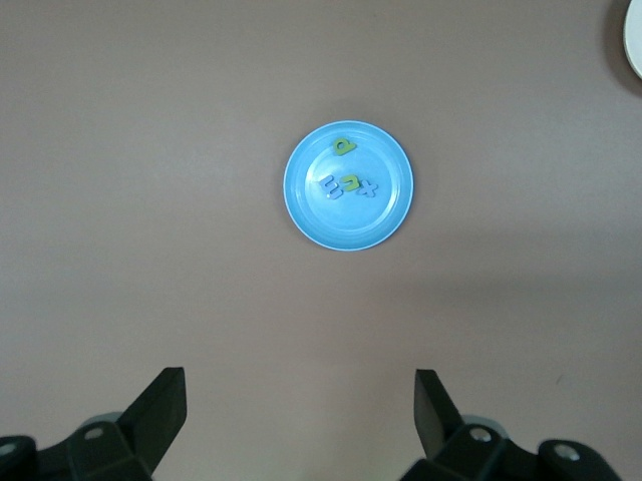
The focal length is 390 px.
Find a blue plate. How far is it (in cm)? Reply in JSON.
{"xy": [348, 172], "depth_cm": 61.3}
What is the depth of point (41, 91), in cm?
63.6
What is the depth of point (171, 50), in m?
0.613
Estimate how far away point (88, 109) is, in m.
0.634
